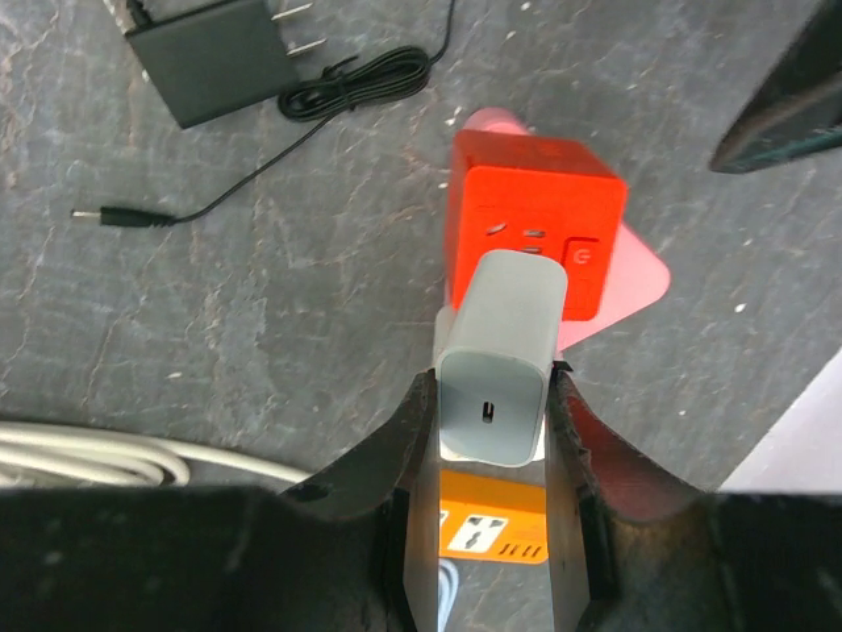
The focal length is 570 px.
Prompt: Counting the red cube socket at 538,196 and the black plug at 212,52, how many lie further right in the image than the black plug at 212,52: one or none?
Response: One

Prompt: To push the black plug at 212,52 closer to the white charger at 495,356, which way in the camera image should the gripper shove it, right or left?
Response: Right

